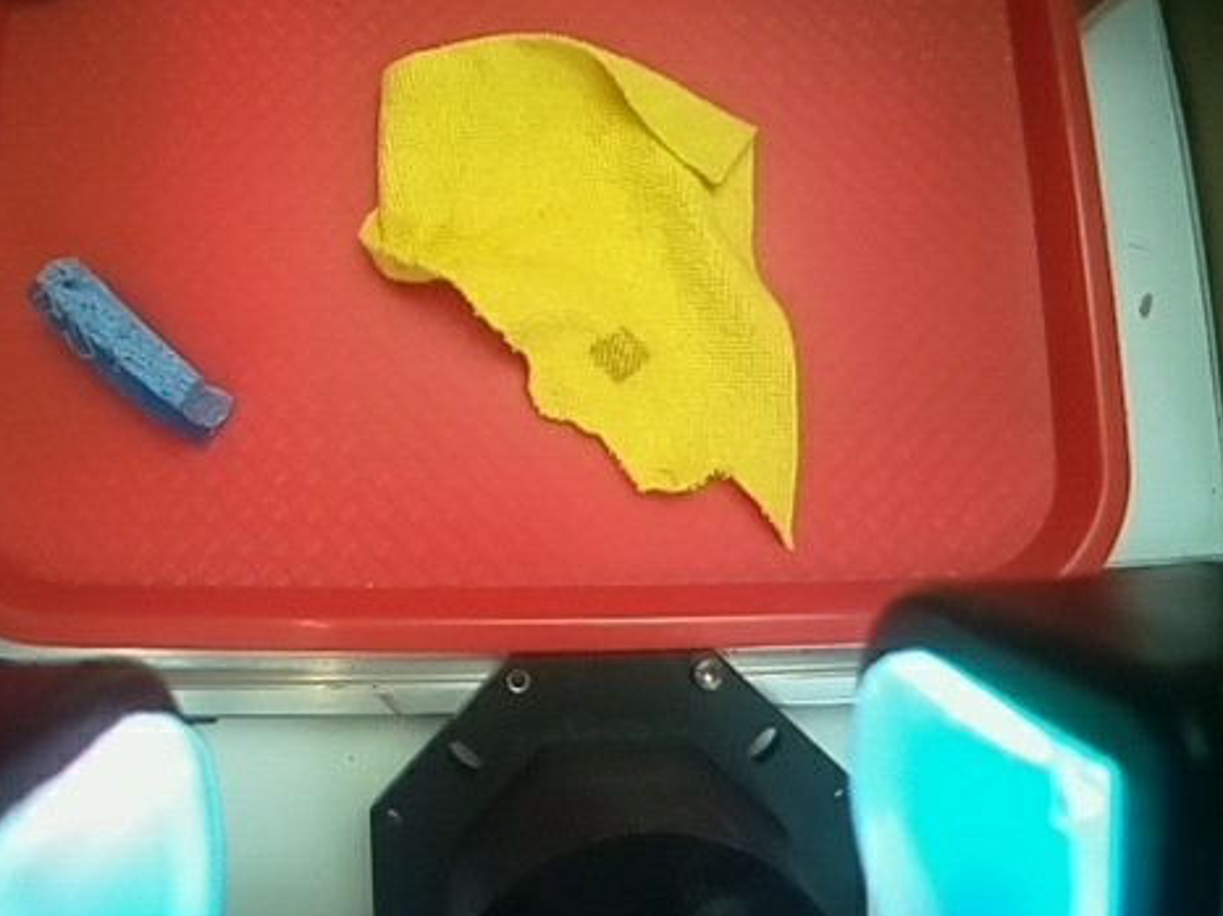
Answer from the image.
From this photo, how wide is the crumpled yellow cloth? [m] 0.115
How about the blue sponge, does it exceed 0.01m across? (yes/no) Yes.
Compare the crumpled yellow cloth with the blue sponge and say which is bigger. crumpled yellow cloth
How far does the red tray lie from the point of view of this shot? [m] 0.274
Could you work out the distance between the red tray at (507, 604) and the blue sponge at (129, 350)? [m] 0.142
